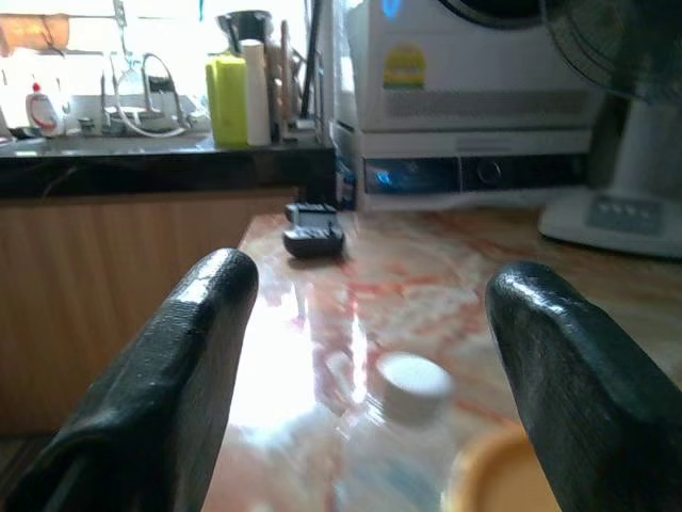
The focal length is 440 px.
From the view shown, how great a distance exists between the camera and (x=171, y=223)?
1.024m

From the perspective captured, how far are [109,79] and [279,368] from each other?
1.349 metres

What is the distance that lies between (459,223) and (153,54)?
1.104 meters

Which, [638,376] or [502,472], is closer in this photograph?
[638,376]

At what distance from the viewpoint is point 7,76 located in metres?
1.310

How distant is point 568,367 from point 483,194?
855mm

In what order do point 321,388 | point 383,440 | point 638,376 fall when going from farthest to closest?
point 321,388, point 383,440, point 638,376

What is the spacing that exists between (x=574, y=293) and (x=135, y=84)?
1.548 meters

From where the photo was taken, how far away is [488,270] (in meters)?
0.576

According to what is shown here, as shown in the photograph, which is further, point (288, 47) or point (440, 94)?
point (288, 47)

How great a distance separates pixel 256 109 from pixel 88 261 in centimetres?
54.4

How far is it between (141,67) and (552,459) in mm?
1548

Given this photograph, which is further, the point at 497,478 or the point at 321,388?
the point at 321,388

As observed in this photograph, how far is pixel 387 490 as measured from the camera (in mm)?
255

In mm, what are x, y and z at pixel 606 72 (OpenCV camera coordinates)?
(388, -270, 634)

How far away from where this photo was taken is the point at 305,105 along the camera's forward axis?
1.011m

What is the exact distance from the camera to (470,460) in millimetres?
207

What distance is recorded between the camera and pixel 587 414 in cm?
6.4

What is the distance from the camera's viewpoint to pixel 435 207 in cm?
85.8

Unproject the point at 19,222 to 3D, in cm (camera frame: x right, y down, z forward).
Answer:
(-74.5, -7.4, 98.7)

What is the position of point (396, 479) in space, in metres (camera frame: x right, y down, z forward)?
(0.032, 0.137, 0.263)

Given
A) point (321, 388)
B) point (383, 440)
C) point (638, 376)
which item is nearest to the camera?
point (638, 376)

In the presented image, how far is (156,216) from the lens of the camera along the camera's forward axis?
101.4 centimetres
